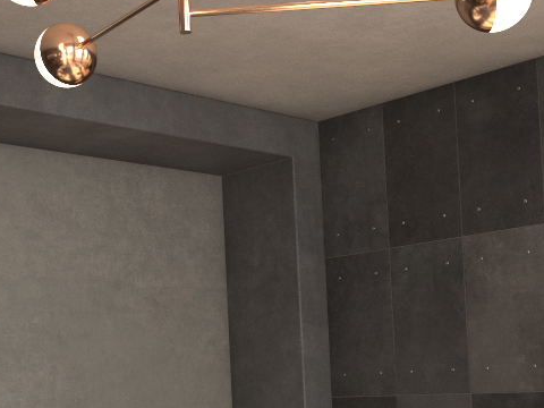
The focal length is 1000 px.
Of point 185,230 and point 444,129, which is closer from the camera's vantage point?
point 444,129

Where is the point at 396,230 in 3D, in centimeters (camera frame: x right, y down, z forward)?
(85, 19, 701)

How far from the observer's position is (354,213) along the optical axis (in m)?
7.27

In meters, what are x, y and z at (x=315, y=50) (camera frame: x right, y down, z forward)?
(0.25, -0.87, 6.00)

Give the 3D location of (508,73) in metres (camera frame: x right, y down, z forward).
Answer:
(1.46, -0.80, 6.54)

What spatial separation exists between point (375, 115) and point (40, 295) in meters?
2.65

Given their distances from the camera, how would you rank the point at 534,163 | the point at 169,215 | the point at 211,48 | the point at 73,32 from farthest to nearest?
the point at 169,215 > the point at 534,163 > the point at 211,48 > the point at 73,32

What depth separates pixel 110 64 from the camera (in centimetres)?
599

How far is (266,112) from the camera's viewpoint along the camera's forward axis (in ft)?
23.6

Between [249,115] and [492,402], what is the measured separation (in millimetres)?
2534

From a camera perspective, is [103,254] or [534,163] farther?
[103,254]

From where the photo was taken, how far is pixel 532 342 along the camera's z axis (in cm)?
621

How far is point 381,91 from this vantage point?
6919 mm

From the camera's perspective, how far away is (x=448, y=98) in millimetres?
6828

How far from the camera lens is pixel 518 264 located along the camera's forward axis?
6.33 m

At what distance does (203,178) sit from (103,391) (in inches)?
74.0

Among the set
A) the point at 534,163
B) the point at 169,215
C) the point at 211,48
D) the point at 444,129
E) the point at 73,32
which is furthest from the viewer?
the point at 169,215

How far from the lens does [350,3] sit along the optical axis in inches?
104

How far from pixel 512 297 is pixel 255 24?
2.35 meters

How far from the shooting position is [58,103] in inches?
232

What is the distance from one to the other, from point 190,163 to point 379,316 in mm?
1747

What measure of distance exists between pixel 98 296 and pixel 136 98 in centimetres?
139
